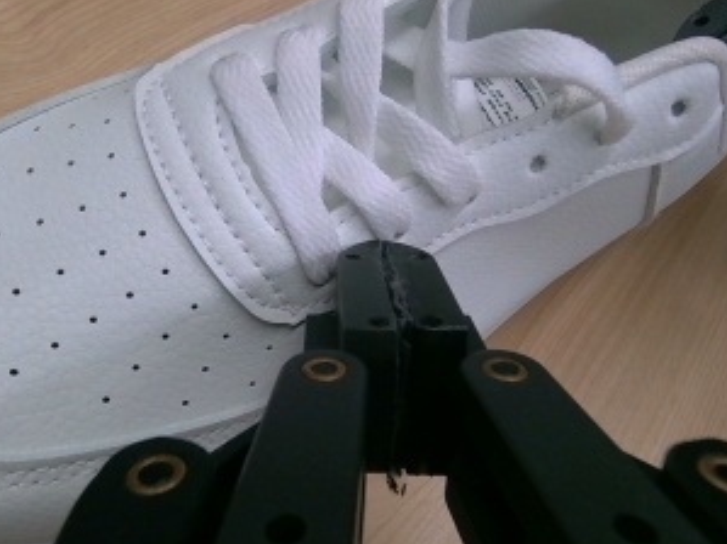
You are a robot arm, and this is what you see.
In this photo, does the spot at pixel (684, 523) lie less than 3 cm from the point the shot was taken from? No
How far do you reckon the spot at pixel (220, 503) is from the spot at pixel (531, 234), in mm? 109 mm
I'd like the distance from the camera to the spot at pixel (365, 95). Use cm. 11.2 cm
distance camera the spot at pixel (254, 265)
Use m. 0.112 m
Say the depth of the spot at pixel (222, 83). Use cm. 10.9 cm
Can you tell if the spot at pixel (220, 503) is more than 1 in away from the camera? Yes
